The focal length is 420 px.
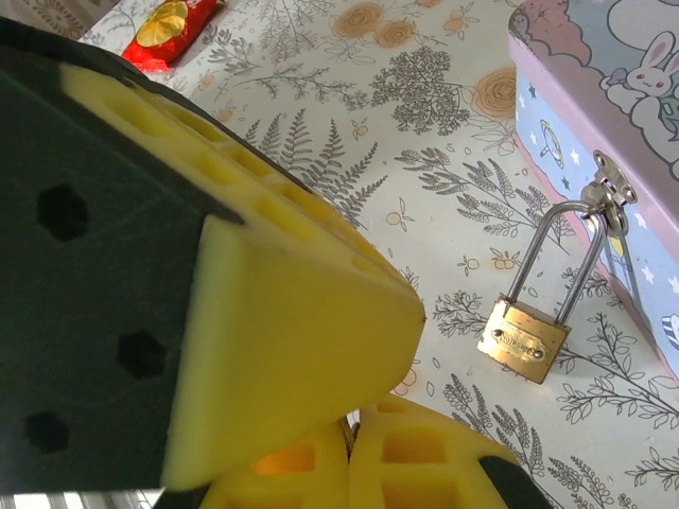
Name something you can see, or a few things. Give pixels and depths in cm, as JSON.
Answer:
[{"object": "small brass padlock", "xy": [521, 339], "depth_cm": 16.8}, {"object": "red-and-yellow snack packet", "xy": [171, 21], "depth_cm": 39.5}, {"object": "pale blue cartoon tin", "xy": [604, 117], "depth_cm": 13.6}, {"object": "key", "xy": [349, 433], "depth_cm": 7.1}]

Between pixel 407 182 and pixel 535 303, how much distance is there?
98mm

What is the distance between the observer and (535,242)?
6.64 inches

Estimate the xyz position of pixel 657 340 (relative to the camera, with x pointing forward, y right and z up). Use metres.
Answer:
(0.158, 0.122, -0.034)

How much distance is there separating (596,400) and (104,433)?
0.18m

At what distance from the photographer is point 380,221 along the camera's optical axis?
23.8 centimetres

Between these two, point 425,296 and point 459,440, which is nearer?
point 459,440

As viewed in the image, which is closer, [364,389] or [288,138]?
[364,389]

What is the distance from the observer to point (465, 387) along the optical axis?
18.4cm

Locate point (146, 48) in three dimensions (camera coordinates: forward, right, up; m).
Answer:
(0.394, -0.188, 0.198)

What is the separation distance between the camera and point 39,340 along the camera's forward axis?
0.148 feet

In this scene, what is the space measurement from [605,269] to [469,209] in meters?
0.07

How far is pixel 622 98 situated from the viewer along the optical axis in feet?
0.45

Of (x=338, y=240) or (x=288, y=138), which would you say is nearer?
(x=338, y=240)

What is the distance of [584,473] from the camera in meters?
0.16

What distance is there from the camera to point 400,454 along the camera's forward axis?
0.07 m

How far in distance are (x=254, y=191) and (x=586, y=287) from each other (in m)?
0.18

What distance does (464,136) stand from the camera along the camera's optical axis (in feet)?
0.80
